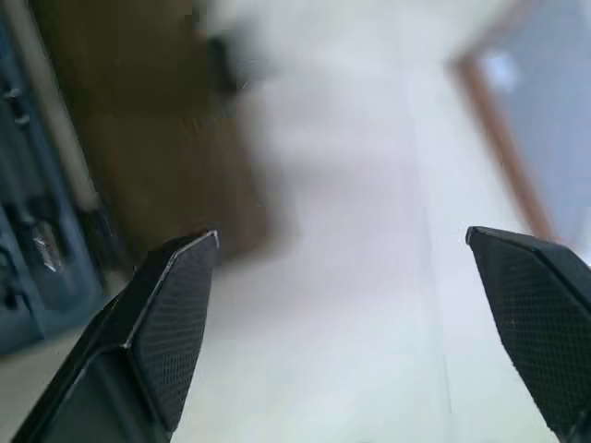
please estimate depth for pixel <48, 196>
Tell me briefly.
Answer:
Roughly 15.9 centimetres.
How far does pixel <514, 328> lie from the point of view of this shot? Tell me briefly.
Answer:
About 8.0 centimetres from the camera.
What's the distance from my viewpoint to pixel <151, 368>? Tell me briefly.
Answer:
6.1 centimetres.
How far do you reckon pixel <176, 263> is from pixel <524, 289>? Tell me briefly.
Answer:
Somewhere around 7.2 centimetres.
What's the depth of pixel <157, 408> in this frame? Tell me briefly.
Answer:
It's about 6.3 centimetres away.
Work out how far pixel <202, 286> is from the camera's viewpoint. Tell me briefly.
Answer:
Its depth is about 8.9 centimetres.
